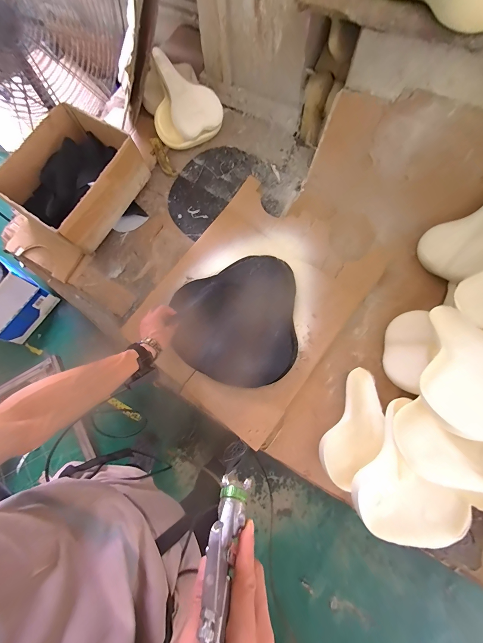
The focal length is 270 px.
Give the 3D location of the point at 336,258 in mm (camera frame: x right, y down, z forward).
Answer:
(263, -175, 757)

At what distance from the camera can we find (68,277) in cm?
79.3

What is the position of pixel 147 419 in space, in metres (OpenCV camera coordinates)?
(-0.497, 0.518, 1.410)

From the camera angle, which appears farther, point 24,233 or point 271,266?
point 24,233

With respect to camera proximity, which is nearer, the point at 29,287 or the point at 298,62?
the point at 298,62

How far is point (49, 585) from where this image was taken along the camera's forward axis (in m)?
0.252

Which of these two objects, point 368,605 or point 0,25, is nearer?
point 0,25

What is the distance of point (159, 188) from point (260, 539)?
4.915ft

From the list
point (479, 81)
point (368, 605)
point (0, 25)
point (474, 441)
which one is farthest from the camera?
point (368, 605)

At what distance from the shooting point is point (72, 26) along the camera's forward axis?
896 mm

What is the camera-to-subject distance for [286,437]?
2.145 feet

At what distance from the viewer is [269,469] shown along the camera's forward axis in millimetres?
1318

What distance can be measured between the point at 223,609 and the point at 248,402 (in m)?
0.437

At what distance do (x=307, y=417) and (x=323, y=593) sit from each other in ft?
3.642

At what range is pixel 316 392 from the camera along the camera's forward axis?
2.189ft

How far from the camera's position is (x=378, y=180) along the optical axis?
0.743 metres

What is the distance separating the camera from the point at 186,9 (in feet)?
3.624

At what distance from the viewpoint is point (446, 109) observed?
1.991ft

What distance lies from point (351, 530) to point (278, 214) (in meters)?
1.404

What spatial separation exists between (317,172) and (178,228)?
0.439 metres

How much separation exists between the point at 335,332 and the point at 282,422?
266mm

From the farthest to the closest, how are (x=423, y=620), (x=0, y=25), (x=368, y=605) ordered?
(x=368, y=605)
(x=423, y=620)
(x=0, y=25)

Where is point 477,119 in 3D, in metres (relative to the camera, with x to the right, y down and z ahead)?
(0.518, -0.444, 0.603)
